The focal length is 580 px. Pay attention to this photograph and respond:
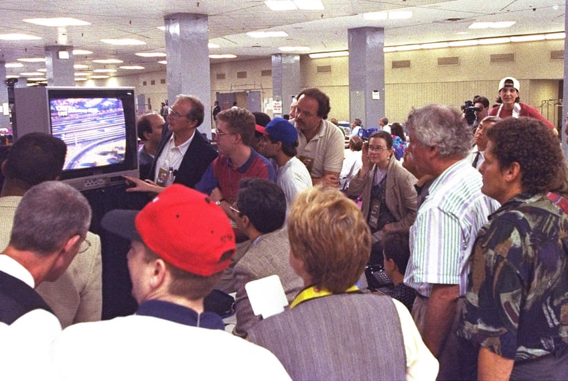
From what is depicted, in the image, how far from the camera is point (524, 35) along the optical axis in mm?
16656

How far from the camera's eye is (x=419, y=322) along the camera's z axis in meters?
2.27

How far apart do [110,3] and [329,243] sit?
9349 millimetres

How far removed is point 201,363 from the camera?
1.09 meters

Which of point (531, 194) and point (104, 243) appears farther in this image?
point (104, 243)

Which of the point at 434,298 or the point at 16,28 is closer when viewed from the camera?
the point at 434,298

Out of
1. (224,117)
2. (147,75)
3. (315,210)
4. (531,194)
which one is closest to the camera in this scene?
(315,210)

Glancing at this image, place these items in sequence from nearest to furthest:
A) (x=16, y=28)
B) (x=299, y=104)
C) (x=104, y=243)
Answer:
(x=104, y=243), (x=299, y=104), (x=16, y=28)

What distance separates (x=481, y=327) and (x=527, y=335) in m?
0.15

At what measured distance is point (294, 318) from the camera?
4.74ft

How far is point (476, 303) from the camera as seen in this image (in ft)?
6.11

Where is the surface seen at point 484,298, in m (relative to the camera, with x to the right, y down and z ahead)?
(0.63, 0.34, 1.84)

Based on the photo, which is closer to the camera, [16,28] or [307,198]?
[307,198]

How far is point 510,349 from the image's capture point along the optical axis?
71.1 inches

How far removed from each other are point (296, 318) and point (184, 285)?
0.33 m

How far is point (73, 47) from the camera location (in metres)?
17.1

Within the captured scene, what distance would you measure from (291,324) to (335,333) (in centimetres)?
11

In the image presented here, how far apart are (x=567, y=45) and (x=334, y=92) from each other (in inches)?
584

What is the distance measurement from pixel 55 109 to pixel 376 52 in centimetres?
1294

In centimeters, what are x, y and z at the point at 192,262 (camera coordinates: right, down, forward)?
(-19, 15, 124)

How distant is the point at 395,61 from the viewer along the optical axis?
66.3 ft

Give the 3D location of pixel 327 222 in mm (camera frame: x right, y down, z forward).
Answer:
(117, 85, 1554)

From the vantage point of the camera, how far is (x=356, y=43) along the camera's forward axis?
1491cm
